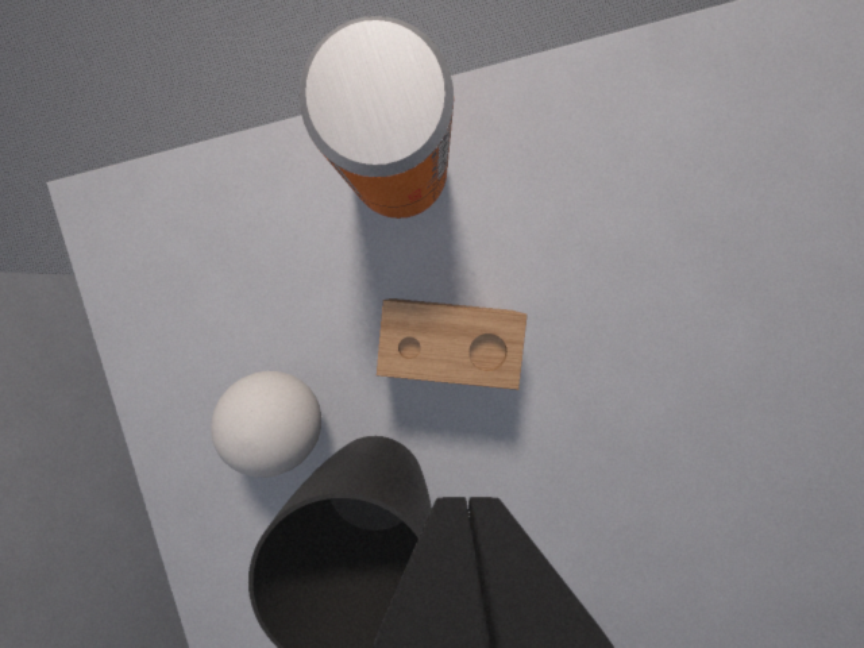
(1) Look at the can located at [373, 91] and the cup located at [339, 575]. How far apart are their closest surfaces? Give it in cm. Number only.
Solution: 14.4
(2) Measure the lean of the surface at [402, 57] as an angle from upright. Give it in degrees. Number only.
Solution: 90
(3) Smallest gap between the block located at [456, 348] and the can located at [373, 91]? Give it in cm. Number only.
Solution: 5.5
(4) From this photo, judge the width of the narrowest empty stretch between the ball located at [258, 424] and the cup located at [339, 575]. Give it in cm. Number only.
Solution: 1.0
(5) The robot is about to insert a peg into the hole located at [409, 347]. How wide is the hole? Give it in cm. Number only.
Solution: 1.3
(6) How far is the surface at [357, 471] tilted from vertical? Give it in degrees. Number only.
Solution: 3
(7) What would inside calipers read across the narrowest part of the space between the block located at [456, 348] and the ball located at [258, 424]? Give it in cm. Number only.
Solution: 4.7
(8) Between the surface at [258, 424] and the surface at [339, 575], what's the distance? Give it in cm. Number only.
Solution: 10.9
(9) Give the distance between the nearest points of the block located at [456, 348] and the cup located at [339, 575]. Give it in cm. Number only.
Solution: 4.7
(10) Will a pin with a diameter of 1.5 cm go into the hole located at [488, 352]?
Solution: yep
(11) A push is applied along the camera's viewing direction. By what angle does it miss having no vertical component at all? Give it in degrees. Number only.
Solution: 86
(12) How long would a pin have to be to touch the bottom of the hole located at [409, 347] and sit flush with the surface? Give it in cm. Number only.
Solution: 0.7
